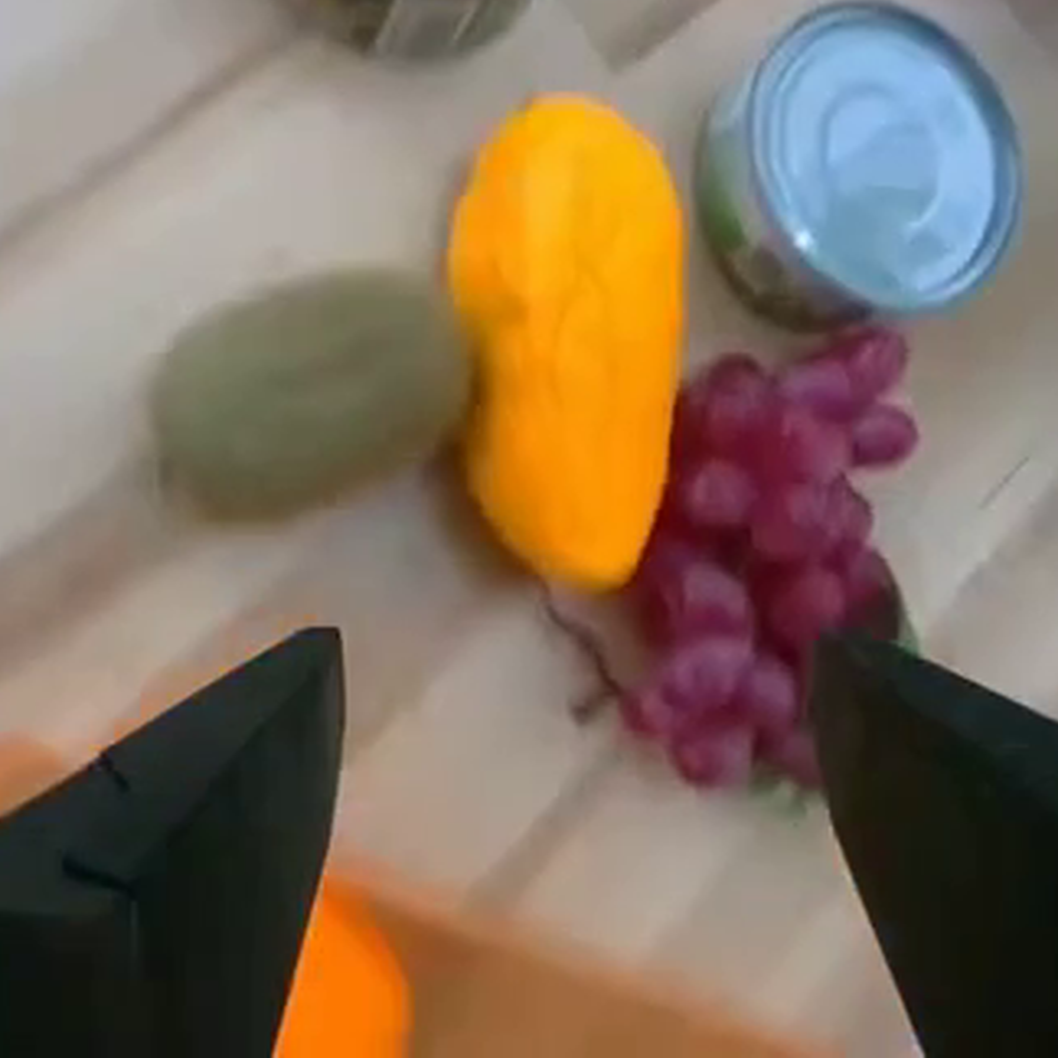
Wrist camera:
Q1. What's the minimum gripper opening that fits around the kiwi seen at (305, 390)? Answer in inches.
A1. approx. 2in

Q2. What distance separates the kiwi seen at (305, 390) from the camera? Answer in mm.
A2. approx. 215mm

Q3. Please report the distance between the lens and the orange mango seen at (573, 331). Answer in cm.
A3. approx. 22cm

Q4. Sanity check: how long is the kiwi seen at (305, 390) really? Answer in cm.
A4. approx. 7cm

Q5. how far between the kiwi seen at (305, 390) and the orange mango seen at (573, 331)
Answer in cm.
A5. approx. 6cm

